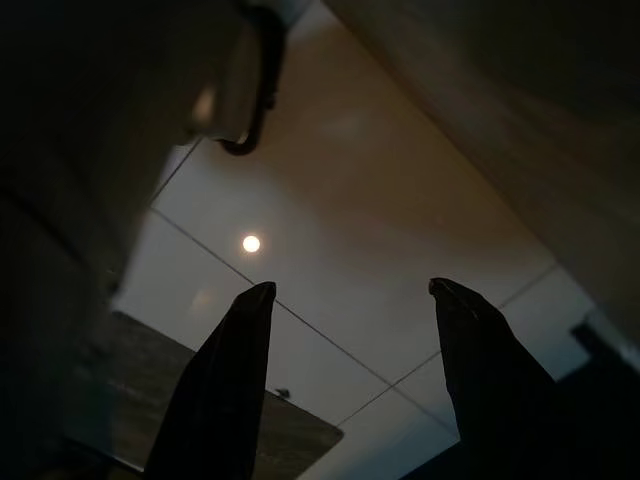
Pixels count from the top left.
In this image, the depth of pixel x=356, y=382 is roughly 0.82 metres.
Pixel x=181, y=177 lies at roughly 0.63 metres from the camera.
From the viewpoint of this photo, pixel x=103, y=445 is 0.90 metres away.
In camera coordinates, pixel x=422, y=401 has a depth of 0.84 metres.
